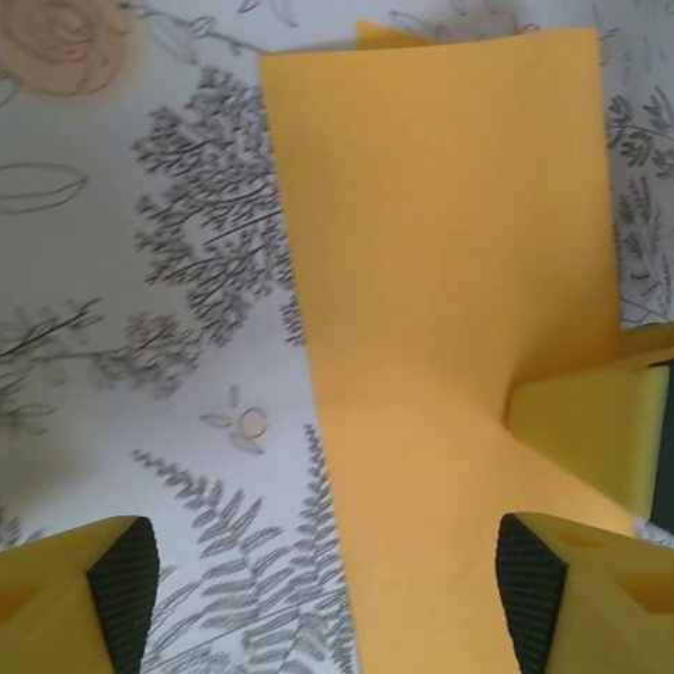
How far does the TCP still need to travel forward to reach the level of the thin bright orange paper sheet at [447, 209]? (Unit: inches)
approx. 3.2 inches

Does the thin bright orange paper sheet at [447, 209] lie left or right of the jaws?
right

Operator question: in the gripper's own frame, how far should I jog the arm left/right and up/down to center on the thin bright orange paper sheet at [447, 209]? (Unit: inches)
1.3 inches right; 1.5 inches up

